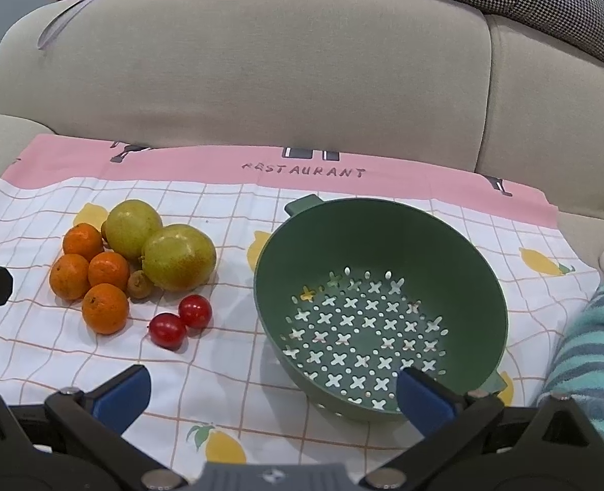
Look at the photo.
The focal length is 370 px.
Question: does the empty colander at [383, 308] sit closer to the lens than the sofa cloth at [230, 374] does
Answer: No

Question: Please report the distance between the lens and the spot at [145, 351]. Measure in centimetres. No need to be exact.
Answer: The depth is 30 cm.

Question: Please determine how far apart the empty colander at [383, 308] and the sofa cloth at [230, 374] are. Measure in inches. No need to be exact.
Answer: About 6 in, straight-line.

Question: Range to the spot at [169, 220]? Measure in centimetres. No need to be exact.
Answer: Roughly 42 cm.

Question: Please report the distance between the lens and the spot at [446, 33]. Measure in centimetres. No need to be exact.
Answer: Roughly 50 cm.

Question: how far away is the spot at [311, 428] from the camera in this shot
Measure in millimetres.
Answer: Roughly 264 mm.

